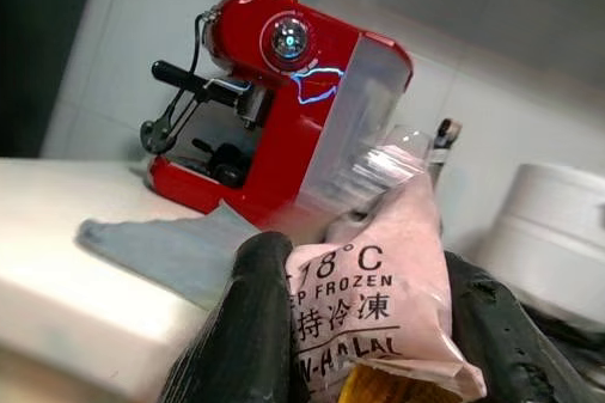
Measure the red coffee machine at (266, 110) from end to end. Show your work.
Real size ≈ 30.8 cm
Endpoints: (154, 64), (366, 152)
Size in pixels = sqrt((366 - 154)^2 + (152 - 64)^2) = 230 px
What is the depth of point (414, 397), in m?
0.06
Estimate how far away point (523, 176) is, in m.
0.62
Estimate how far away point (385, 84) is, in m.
0.58
